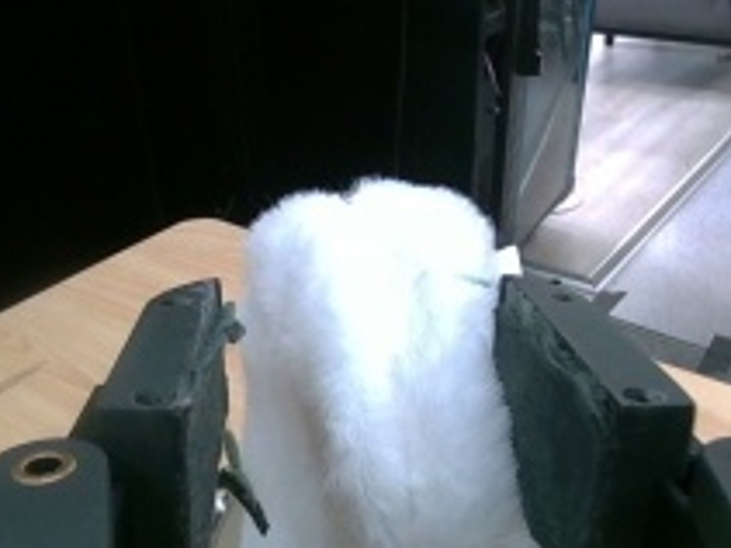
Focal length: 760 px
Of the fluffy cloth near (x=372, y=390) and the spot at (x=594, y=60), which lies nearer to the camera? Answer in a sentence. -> Measured from the camera, the closer of the fluffy cloth near (x=372, y=390) and the spot at (x=594, y=60) is the fluffy cloth near (x=372, y=390).
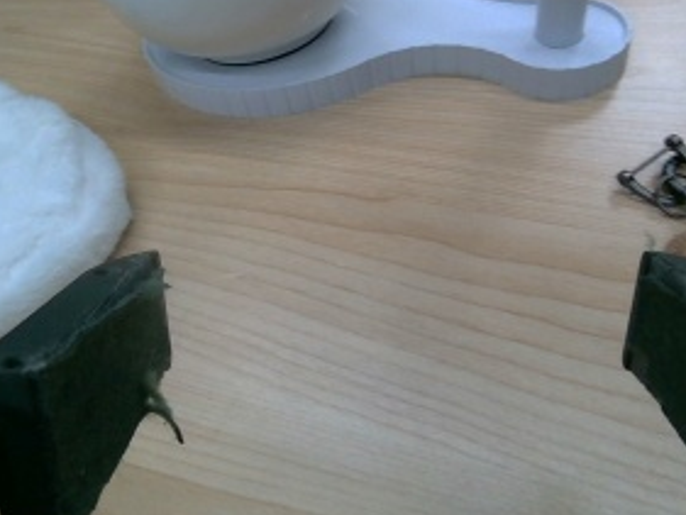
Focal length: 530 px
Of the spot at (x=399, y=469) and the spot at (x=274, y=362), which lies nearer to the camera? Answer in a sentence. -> Measured from the camera, the closer of the spot at (x=399, y=469) and the spot at (x=274, y=362) is the spot at (x=399, y=469).
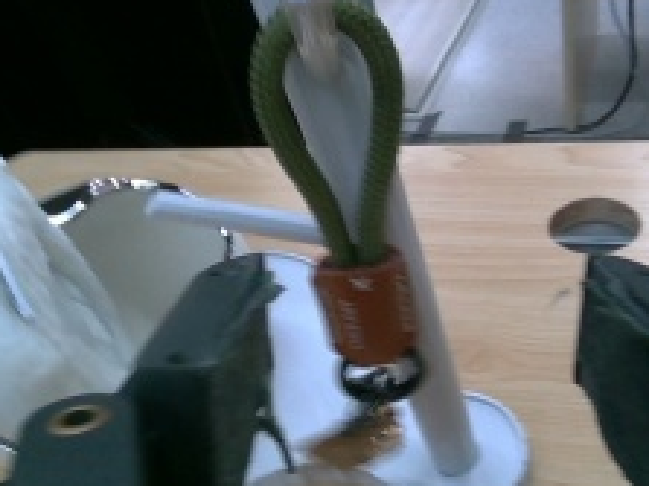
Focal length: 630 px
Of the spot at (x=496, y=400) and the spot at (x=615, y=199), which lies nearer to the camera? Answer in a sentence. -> Measured from the camera, the closer of the spot at (x=496, y=400) and the spot at (x=615, y=199) is the spot at (x=496, y=400).
